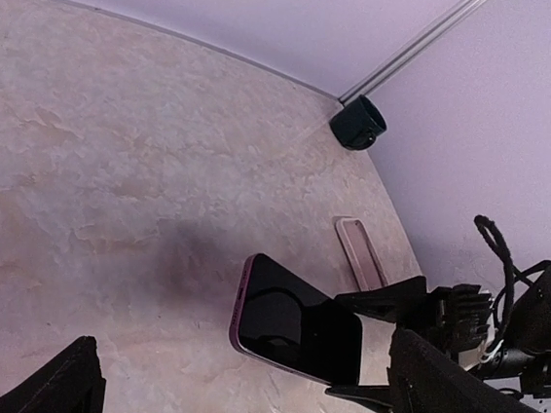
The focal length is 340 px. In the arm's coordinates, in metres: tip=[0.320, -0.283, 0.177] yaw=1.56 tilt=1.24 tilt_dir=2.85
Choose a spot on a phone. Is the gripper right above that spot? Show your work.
Phone: at (285, 324)
Where the gripper would land: (93, 383)
Error right in the image ~ 0.098 m
Error up in the image ~ 0.046 m
Image right, in the arm's axes = (cos(yaw), sin(yaw)) = (cos(1.56), sin(1.56)) = (0.011, 1.000)
Image up, in the arm's axes = (-sin(yaw), cos(yaw)) = (-1.000, 0.011)
Move = error right * image right + error up * image up = 0.098 * (0.011, 1.000) + 0.046 * (-1.000, 0.011) = (-0.045, 0.099) m
New position = tip + move = (0.320, -0.283) + (-0.045, 0.099) = (0.275, -0.184) m
Length of the move = sqrt((-0.045)**2 + 0.099**2) = 0.109 m
Lined up (within 0.02 m)? 0.109 >= 0.02, so no
